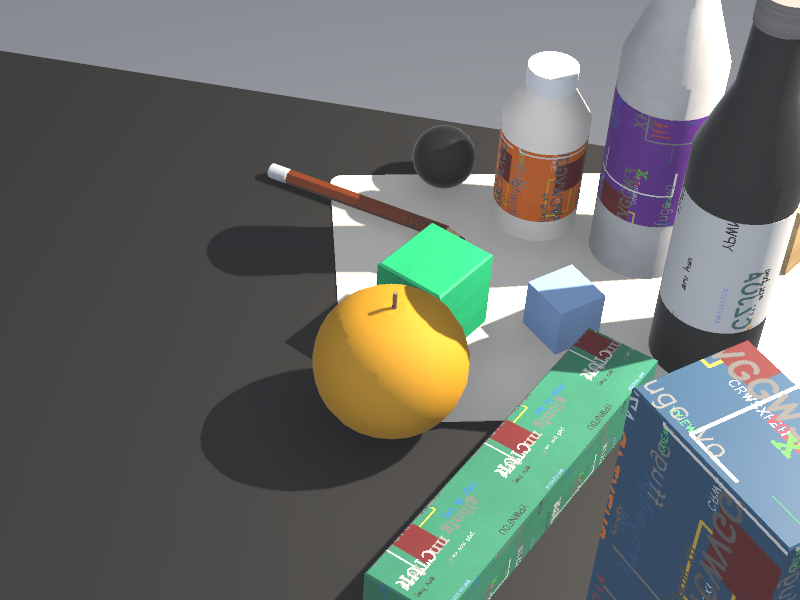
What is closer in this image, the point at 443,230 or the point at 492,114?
the point at 443,230

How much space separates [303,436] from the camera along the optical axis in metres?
0.78

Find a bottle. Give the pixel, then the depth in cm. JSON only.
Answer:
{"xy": [542, 151], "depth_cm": 86.5}

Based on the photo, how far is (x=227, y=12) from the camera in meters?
2.66

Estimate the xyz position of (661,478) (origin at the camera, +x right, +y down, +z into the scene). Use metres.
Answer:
(0.104, 0.071, 0.590)

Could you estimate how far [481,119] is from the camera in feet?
8.04

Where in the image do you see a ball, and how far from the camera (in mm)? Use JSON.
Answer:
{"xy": [444, 156], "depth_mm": 916}

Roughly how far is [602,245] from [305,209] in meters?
0.18

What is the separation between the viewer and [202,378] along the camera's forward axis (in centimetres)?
81.0

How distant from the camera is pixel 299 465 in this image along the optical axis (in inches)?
30.18

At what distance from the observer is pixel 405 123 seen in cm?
99.6

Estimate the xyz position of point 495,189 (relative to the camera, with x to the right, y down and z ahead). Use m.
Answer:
(0.058, -0.068, 0.910)

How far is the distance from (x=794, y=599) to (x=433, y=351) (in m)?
0.24

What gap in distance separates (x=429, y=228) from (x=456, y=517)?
195 millimetres

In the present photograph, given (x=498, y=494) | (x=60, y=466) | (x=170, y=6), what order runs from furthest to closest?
1. (x=170, y=6)
2. (x=60, y=466)
3. (x=498, y=494)

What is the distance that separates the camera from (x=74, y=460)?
29.99 inches

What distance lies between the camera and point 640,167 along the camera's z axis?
32.95 inches

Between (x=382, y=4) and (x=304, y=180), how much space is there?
1833 millimetres

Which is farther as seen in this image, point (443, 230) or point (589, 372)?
point (443, 230)
